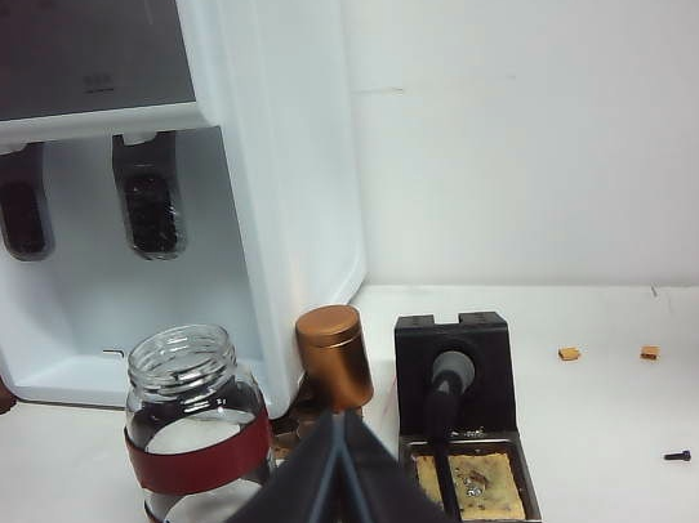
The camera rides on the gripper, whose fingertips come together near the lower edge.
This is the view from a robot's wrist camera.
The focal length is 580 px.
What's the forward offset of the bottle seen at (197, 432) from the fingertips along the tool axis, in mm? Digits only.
115
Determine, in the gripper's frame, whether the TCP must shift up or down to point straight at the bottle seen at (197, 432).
down
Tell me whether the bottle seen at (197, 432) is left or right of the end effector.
left
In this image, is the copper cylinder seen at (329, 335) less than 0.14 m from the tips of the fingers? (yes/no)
No
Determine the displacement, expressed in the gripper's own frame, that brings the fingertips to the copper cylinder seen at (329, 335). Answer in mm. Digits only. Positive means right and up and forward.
[5, -167, 259]
